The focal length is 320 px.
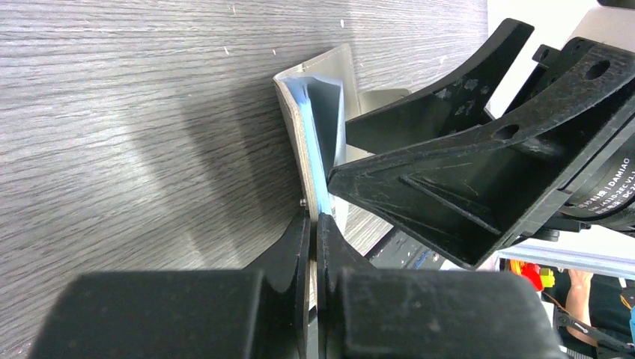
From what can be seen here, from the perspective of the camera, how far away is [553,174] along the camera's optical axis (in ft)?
0.416

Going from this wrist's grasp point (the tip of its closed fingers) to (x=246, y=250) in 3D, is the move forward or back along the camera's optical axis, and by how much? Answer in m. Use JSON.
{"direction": "forward", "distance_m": 0.032}

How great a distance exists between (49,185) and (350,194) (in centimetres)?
11.8

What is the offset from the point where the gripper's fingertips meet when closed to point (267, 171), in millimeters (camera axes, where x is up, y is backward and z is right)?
(24, -42, -26)

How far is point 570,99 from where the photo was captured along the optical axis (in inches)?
4.45

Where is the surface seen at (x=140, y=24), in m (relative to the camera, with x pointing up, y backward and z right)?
(0.065, -0.133, -0.073)

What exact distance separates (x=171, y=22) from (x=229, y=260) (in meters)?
0.119

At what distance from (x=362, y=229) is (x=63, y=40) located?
0.756 ft

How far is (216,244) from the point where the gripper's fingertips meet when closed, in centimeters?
5.3

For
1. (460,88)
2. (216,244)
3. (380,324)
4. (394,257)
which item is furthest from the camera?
(394,257)

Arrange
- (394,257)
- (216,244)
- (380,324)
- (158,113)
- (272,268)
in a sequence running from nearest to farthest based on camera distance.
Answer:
(380,324) → (272,268) → (158,113) → (216,244) → (394,257)

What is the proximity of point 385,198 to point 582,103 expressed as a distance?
8.1cm

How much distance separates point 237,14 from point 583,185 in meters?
0.191

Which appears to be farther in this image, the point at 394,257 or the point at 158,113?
the point at 394,257

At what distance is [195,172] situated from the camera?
0.155 m

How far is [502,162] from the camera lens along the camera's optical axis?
13.8 cm

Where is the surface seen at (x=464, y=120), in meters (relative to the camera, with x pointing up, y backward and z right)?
(0.036, -0.195, 0.089)

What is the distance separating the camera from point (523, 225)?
0.152 meters

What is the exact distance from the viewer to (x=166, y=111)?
14.3 cm

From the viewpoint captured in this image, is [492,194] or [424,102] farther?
[424,102]

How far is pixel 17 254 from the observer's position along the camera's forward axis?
106 mm

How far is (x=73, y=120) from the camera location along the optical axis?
11.6cm

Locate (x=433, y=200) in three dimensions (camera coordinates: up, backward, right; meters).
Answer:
(-0.009, -0.152, 0.055)

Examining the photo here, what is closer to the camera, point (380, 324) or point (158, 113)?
point (380, 324)

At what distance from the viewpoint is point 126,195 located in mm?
131

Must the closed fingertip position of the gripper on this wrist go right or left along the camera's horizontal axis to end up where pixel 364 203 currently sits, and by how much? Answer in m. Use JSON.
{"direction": "right", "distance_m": 0.026}

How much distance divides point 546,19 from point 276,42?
24.88 inches
